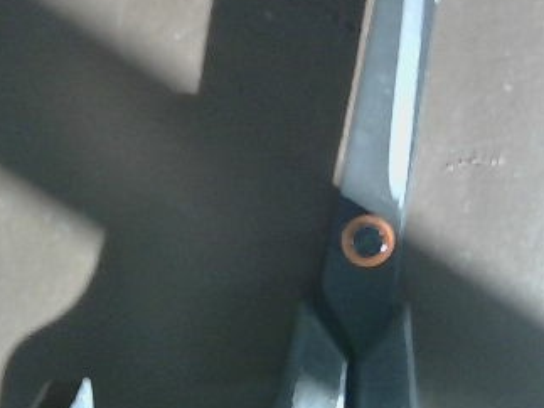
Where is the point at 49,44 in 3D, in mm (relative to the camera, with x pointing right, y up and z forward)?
(-44, 31, 155)

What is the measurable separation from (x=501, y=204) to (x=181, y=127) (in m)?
0.07

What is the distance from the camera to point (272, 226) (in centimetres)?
16.2

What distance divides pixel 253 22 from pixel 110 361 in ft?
0.25

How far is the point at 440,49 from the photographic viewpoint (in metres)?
0.15

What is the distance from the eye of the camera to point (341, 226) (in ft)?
0.51

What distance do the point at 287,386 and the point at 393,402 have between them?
21mm

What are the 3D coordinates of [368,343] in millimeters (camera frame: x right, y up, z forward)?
(19, -28, 157)

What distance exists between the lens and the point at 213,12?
153 mm

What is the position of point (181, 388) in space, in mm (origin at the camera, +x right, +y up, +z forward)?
(-20, -40, 170)

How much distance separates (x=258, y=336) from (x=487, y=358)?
4.9 cm

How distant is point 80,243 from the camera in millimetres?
163

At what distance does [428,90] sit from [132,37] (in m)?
0.06

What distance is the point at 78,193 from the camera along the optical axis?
0.16 m

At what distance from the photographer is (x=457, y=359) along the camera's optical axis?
0.17 metres

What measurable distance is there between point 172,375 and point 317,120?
62 mm

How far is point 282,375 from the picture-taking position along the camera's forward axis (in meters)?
0.16

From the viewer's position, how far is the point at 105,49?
155 millimetres
